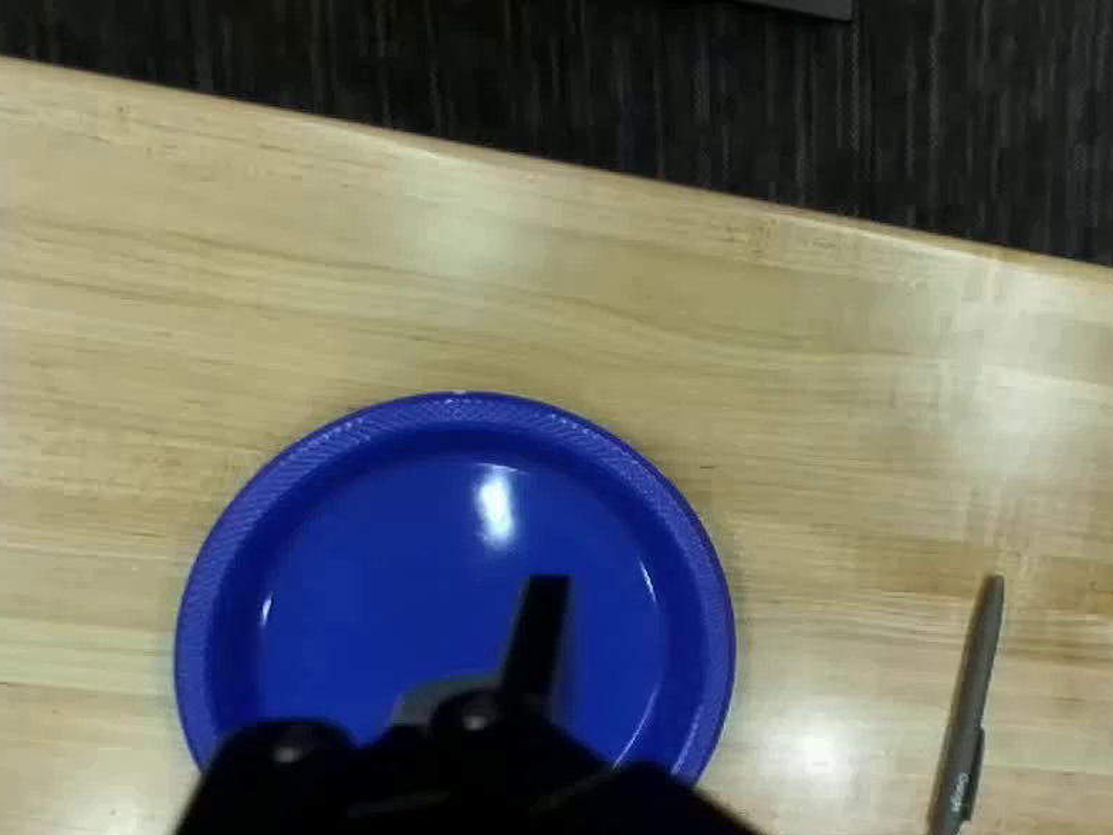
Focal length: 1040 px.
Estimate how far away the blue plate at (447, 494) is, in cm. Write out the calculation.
Real span ≈ 21.0 cm
Edges: (190, 574), (728, 591)
Span in pixels = √((728 − 190)² + (591 − 574)²) = 538 px
Distance = focal length × real span ÷ span in pixels = 1040 × 21.0 ÷ 538 = 40.6 cm
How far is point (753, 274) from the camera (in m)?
0.44
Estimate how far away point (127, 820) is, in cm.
43.4
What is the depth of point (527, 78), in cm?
134.5
